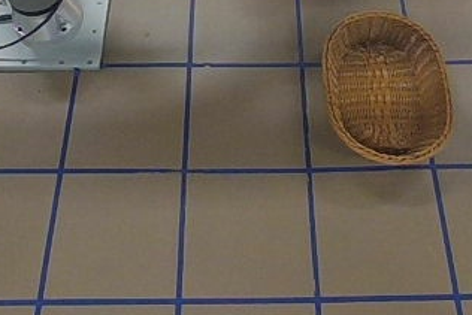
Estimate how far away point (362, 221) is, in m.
1.01
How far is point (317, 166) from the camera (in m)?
1.06
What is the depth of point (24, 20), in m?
1.14
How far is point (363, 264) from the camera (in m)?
0.97
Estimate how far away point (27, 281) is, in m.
0.96
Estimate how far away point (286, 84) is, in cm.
115.7
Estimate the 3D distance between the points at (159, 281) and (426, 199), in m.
0.51
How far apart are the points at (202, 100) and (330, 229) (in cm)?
36.4
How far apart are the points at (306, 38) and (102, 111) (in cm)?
46.7
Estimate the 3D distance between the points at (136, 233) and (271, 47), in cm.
48.5
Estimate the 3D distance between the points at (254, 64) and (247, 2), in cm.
17.1
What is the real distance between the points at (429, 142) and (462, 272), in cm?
23.3
